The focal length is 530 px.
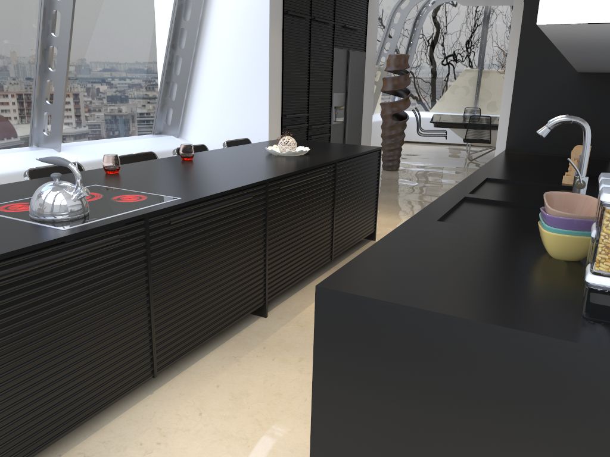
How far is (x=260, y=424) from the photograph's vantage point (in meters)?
2.22

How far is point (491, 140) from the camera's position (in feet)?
31.4

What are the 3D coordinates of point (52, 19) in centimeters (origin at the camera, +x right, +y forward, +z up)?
(-214, 449, 177)

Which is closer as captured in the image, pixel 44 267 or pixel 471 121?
pixel 44 267

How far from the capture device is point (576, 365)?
118 centimetres

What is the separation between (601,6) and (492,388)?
867mm

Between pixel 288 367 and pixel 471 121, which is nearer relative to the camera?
pixel 288 367

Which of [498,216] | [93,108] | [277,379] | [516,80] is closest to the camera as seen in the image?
[498,216]

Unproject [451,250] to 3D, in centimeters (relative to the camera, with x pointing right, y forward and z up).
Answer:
(50, 179, -8)

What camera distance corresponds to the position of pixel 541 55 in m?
4.35

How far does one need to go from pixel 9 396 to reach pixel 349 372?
3.76ft

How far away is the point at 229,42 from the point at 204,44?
1.11ft

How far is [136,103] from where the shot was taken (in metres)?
5.80

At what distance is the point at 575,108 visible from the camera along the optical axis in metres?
4.33

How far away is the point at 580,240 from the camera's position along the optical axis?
64.8 inches

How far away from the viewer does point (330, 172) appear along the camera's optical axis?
3.77 m

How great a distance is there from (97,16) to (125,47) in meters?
0.47

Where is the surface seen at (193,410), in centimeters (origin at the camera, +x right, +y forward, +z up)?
(-49, 230, -80)

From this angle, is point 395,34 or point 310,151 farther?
point 395,34

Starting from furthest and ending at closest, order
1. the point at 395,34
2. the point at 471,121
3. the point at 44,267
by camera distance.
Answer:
the point at 395,34
the point at 471,121
the point at 44,267

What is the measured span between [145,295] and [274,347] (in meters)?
0.88

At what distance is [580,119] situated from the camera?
7.79ft

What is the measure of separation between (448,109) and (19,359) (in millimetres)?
12295
